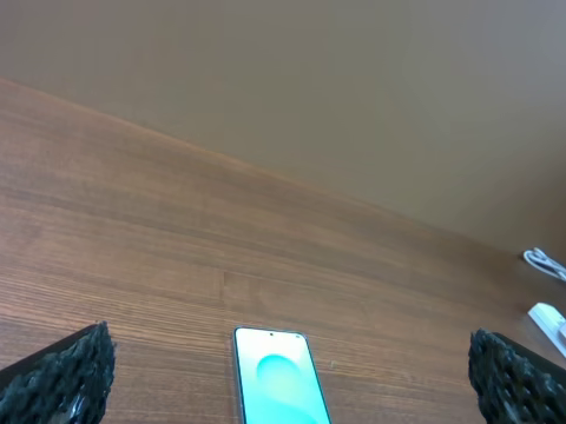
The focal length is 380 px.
Right now, the phone at (280,390) is 22cm from the gripper tips.
